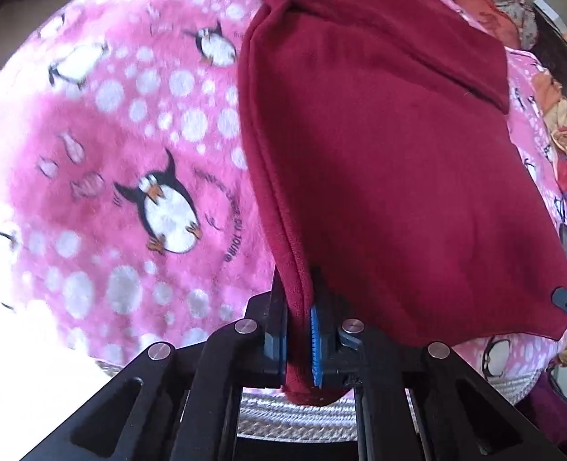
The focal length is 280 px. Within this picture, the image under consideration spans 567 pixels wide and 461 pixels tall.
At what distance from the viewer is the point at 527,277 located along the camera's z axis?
21.1 cm

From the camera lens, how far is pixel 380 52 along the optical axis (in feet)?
0.771

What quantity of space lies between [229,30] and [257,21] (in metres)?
0.027

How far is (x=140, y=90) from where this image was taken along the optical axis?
151mm

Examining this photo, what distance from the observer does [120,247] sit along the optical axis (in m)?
0.130

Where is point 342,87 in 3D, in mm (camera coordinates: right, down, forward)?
(49, -119, 209)

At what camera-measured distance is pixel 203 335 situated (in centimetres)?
13.7

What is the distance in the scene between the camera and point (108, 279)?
0.122 m

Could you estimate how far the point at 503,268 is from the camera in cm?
20.5

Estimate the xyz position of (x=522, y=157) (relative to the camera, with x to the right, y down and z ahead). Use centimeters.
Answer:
(37.7, -10.6, 30.8)

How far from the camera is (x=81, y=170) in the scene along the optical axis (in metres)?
0.124

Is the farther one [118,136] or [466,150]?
[466,150]

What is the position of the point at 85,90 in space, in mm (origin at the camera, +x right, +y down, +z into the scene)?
(-130, -86, 129)

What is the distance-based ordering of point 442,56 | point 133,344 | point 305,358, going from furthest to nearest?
point 442,56 → point 133,344 → point 305,358

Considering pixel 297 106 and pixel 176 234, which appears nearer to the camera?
pixel 176 234

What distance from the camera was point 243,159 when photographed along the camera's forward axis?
0.572 feet

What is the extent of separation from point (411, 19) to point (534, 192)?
0.908ft

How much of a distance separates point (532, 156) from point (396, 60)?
1.027 feet

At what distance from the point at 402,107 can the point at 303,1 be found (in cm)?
14.9

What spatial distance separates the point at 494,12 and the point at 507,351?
1156 millimetres

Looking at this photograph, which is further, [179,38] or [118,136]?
[179,38]

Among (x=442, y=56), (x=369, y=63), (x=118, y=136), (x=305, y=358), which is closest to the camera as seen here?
(x=305, y=358)

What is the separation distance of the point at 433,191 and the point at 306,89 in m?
0.132
